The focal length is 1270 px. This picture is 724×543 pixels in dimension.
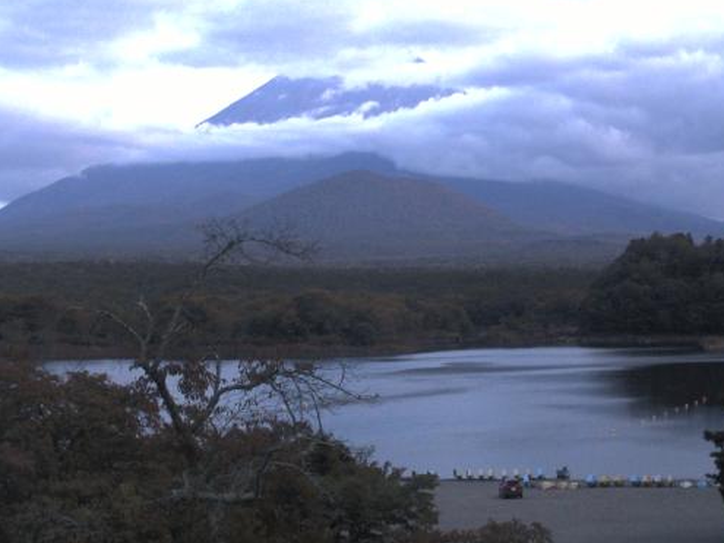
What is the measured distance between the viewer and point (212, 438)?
311 inches

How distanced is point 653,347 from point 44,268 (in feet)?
114

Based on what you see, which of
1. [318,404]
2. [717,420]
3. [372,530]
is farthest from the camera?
[717,420]

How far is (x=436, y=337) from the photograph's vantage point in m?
69.2

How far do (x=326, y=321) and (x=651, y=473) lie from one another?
115 feet

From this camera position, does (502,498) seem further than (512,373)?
No

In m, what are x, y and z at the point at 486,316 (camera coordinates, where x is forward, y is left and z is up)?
(73.56, -7.19, -2.62)

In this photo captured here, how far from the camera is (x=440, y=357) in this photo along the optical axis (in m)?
61.1

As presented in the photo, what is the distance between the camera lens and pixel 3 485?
348 inches

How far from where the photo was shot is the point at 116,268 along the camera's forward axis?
242 ft

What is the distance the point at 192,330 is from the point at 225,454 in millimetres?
782

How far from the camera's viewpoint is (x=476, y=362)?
57.9m

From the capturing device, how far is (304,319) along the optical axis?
190 ft

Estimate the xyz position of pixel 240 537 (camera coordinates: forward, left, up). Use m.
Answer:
(7.49, 0.71, -1.55)

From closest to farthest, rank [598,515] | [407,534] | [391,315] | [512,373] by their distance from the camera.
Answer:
1. [407,534]
2. [598,515]
3. [512,373]
4. [391,315]

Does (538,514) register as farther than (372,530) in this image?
Yes

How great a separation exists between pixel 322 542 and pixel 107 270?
6662 centimetres

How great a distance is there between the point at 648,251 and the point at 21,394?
214ft

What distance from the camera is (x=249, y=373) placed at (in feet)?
22.7

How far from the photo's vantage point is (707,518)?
18.9 m

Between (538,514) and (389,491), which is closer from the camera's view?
(389,491)

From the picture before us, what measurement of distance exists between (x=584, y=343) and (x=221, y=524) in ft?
206

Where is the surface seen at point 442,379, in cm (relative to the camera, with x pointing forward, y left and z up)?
(4849, -306, -412)
